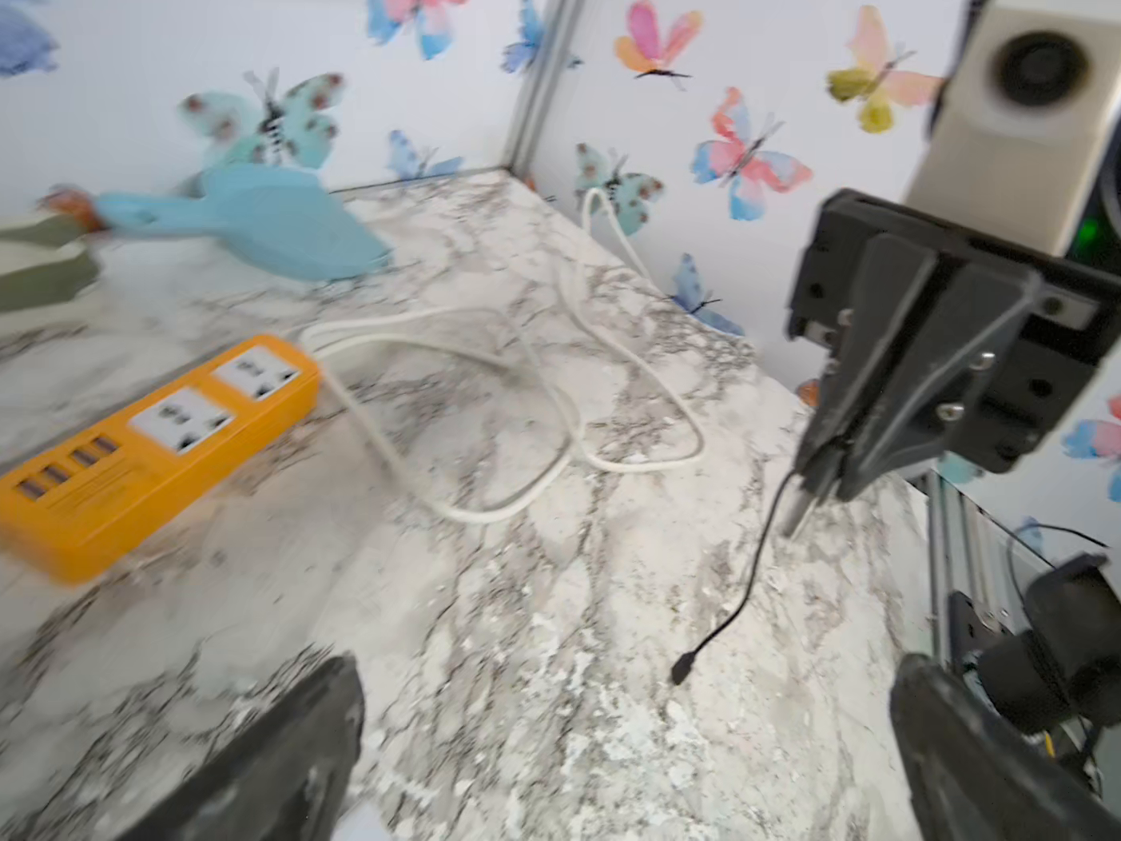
Depth estimate for the orange power strip at pixel <92, 496>, please. I need it in millimetres. No need to be exact. Just the number. -> 258
Teleop here, how wide is the orange power strip at pixel <92, 496> so I can set the jaws? I need it in millimetres. No need to be exact. Just the number. -> 59
